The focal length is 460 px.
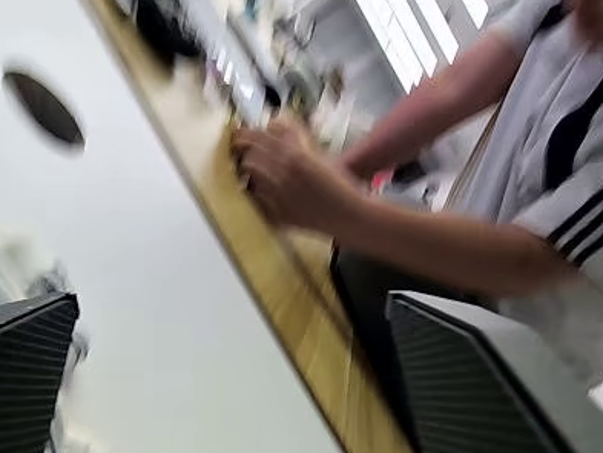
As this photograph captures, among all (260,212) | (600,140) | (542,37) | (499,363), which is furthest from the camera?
(542,37)

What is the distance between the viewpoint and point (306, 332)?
44.3cm

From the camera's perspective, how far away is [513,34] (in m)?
0.827

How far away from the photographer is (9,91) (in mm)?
222

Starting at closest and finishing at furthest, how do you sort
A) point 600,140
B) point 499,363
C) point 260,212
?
point 499,363 < point 260,212 < point 600,140

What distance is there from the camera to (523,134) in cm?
75.9

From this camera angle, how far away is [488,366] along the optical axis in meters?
0.069

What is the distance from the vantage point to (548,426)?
2.34 inches

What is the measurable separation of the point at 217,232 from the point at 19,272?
0.701ft

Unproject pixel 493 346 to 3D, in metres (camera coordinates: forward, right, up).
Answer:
(0.071, 0.028, -0.018)

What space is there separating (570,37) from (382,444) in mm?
628

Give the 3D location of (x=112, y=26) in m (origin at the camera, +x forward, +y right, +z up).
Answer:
(0.397, -0.160, 0.168)

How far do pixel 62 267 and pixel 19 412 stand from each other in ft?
0.423

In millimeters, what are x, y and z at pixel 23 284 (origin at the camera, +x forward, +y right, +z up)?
(156, -100, -21)

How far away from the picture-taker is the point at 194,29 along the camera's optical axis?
0.500 meters

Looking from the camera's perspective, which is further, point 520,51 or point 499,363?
point 520,51

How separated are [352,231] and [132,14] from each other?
0.317 metres

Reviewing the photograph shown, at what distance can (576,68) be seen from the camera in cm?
71.8

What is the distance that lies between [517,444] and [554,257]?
0.616m

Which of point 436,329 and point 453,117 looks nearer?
point 436,329

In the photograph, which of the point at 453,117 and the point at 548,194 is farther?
the point at 453,117

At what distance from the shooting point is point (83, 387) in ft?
0.540

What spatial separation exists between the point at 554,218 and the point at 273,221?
34.8cm
